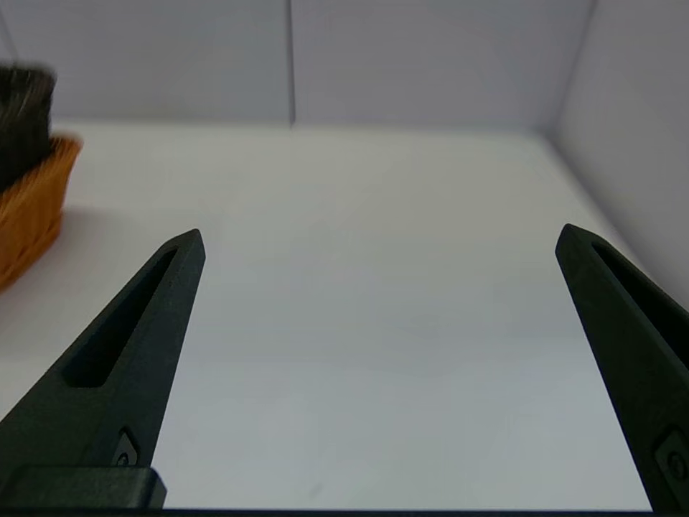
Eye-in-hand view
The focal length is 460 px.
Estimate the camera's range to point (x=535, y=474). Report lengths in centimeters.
Roughly 27.7 centimeters
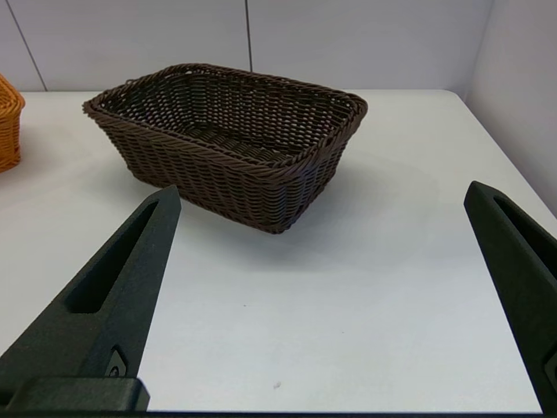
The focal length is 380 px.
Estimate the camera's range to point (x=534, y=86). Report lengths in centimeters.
Roughly 50.0 centimeters
